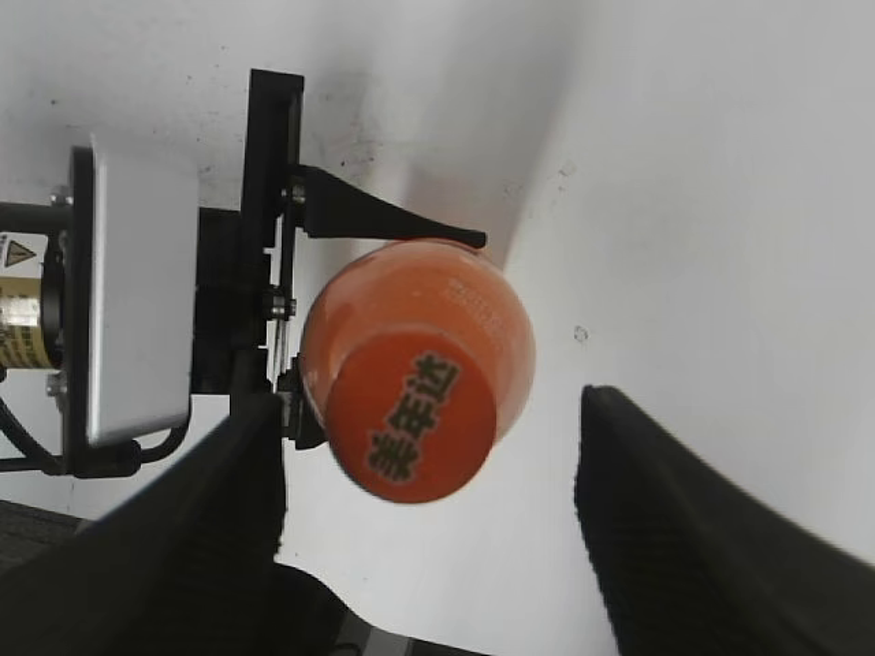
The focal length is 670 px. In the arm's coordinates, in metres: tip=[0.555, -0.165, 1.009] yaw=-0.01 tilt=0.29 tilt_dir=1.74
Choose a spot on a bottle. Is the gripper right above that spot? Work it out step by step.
Bottle: pixel (417, 342)
Where the gripper would land: (434, 444)
Gap right in the picture ≈ -0.002 m
Gap up in the picture ≈ 0.021 m
Picture right, in the arm's axes = (cos(yaw), sin(yaw)) = (cos(-0.01), sin(-0.01)) = (1.000, -0.010)
Picture up, in the arm's axes = (-sin(yaw), cos(yaw)) = (0.010, 1.000)
Move = gap right × picture right + gap up × picture up = -0.002 × (1.000, -0.010) + 0.021 × (0.010, 1.000) = (-0.002, 0.021) m
Goal = tip + move = (0.555, -0.165) + (-0.002, 0.021) = (0.553, -0.144) m
Distance to move = √((-0.002)² + 0.021²) = 0.021 m
Lined up (within 0.02 m)? 0.021 ≥ 0.02, so no
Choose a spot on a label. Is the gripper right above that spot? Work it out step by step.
Label: pixel (22, 347)
Where the gripper would land: (434, 444)
Gap right in the picture ≈ -0.127 m
Gap up in the picture ≈ 0.001 m
Picture right, in the arm's axes = (cos(yaw), sin(yaw)) = (cos(-0.01), sin(-0.01)) = (1.000, -0.010)
Picture up, in the arm's axes = (-sin(yaw), cos(yaw)) = (0.010, 1.000)
Move = gap right × picture right + gap up × picture up = -0.127 × (1.000, -0.010) + 0.001 × (0.010, 1.000) = (-0.127, 0.002) m
Goal = tip + move = (0.555, -0.165) + (-0.127, 0.002) = (0.428, -0.163) m
Distance to move = √((-0.127)² + 0.002²) = 0.127 m
Lined up (within 0.02 m)? 0.127 ≥ 0.02, so no
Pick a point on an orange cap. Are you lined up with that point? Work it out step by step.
Orange cap: pixel (412, 399)
Where the gripper would land: (434, 444)
Gap right in the picture ≈ -0.003 m
Gap up in the picture ≈ 0.012 m
Picture right, in the arm's axes = (cos(yaw), sin(yaw)) = (cos(-0.01), sin(-0.01)) = (1.000, -0.010)
Picture up, in the arm's axes = (-sin(yaw), cos(yaw)) = (0.010, 1.000)
Move = gap right × picture right + gap up × picture up = -0.003 × (1.000, -0.010) + 0.012 × (0.010, 1.000) = (-0.003, 0.012) m
Goal = tip + move = (0.555, -0.165) + (-0.003, 0.012) = (0.552, -0.153) m
Distance to move = √((-0.003)² + 0.012²) = 0.012 m
Lined up (within 0.02 m)? 0.012 < 0.02, so yes
